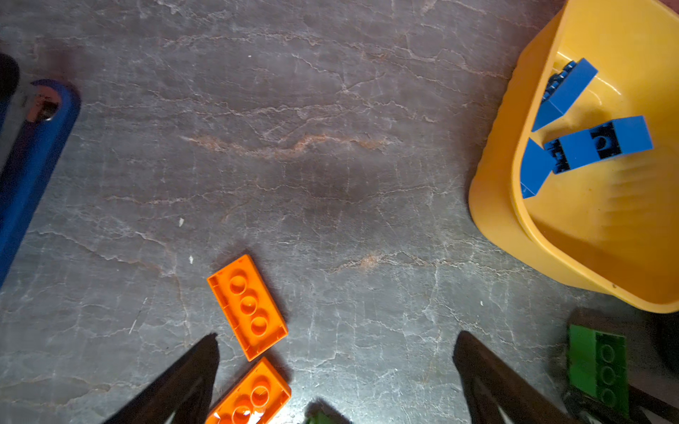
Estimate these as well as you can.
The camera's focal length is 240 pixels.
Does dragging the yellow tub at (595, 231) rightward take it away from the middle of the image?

yes

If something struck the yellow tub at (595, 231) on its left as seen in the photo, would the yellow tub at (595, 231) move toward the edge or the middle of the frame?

the edge

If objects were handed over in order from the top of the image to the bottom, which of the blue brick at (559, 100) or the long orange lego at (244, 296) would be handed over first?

the blue brick

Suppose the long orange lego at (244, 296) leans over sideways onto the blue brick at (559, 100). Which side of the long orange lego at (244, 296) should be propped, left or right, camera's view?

right

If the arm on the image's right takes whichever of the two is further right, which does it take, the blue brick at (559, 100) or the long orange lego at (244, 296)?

the blue brick

